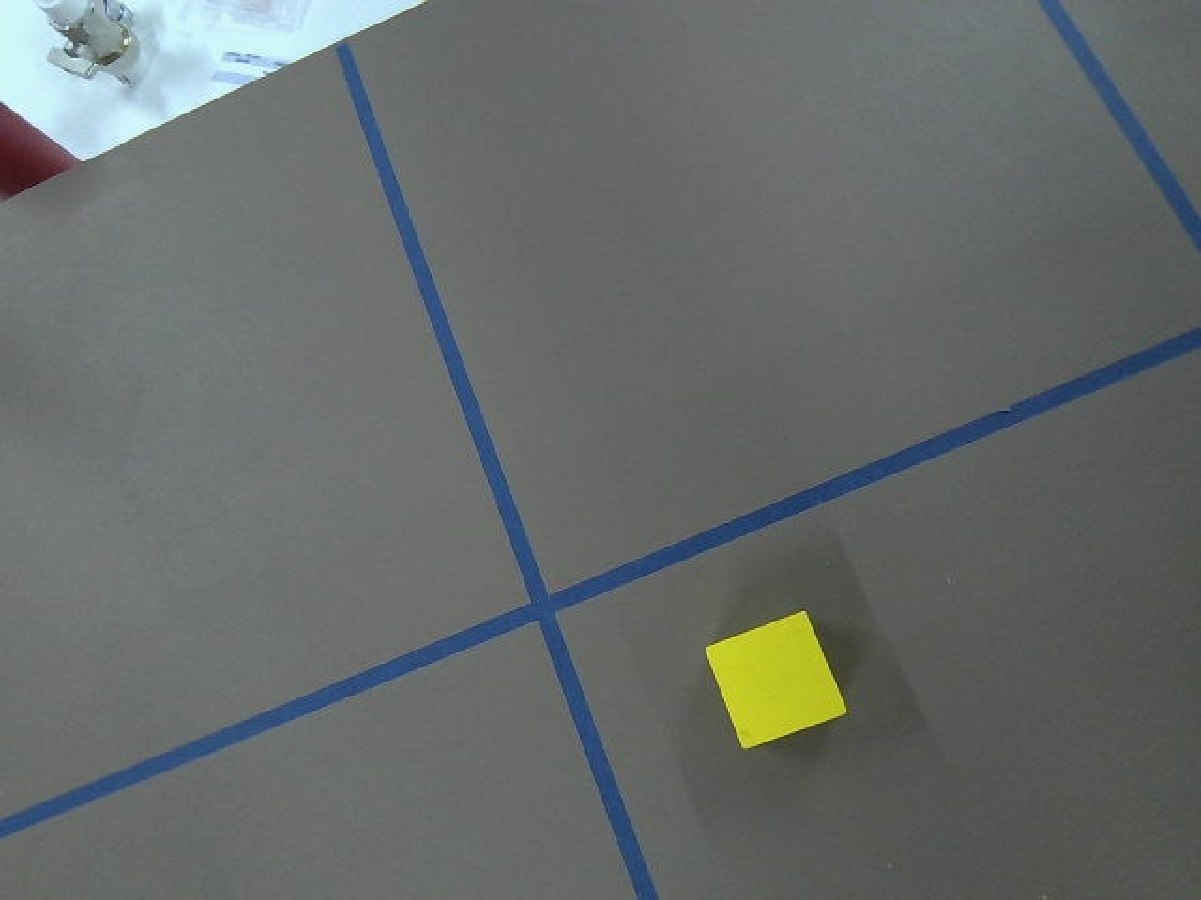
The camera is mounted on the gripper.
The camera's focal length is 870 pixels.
1. How broad is the yellow block?
roughly 5.0 cm
